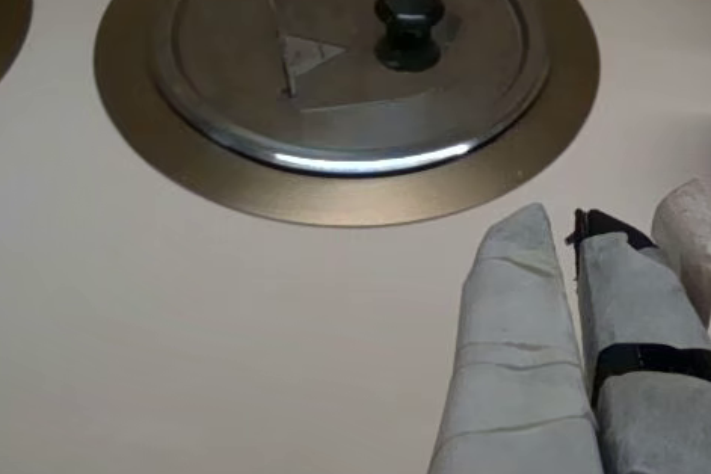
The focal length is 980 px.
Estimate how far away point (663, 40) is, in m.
0.628
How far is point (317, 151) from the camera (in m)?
0.530
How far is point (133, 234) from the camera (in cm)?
49.3
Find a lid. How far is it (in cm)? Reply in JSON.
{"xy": [349, 70], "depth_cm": 57.3}
